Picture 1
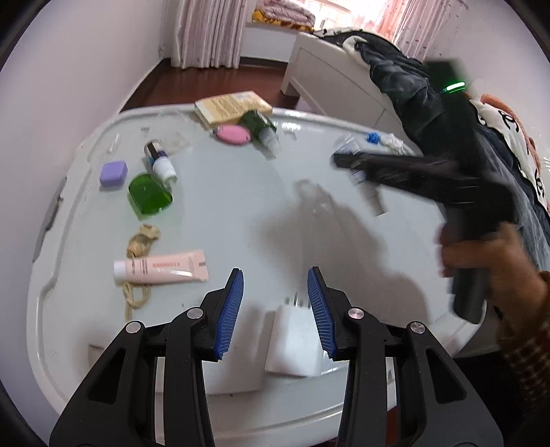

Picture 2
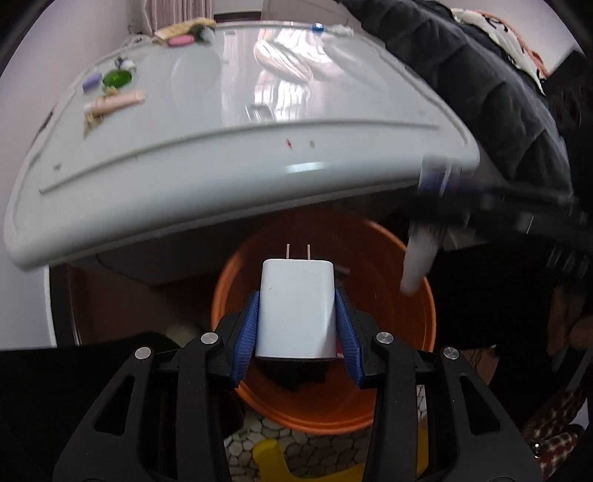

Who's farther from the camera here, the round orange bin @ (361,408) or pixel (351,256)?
pixel (351,256)
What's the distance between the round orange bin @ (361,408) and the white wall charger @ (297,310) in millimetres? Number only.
186
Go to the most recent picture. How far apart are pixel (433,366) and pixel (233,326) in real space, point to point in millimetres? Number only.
78
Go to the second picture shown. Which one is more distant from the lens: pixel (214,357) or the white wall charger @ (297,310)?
white wall charger @ (297,310)
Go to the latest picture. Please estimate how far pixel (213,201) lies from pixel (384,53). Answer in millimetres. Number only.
477
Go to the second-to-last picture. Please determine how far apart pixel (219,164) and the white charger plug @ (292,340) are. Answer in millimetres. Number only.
204
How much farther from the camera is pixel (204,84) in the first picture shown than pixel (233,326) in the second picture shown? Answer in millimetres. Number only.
1089
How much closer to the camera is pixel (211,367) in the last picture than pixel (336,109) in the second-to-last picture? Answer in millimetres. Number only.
713
